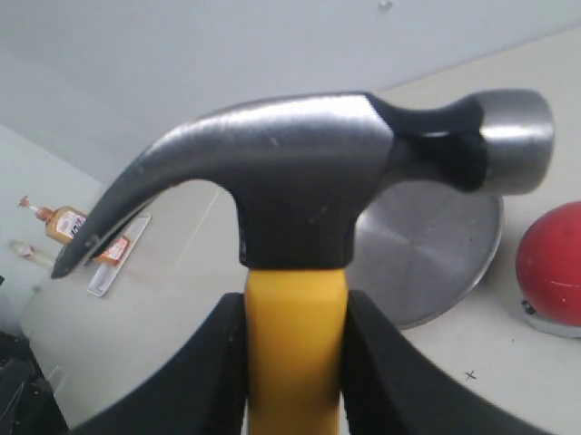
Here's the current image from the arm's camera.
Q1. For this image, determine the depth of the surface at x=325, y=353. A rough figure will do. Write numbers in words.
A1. Ten centimetres

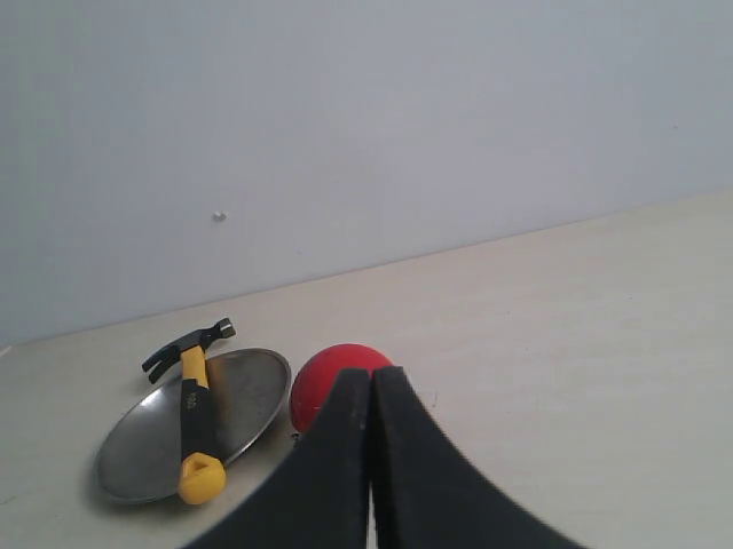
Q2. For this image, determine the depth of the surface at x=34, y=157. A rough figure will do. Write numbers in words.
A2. Seventy-eight centimetres

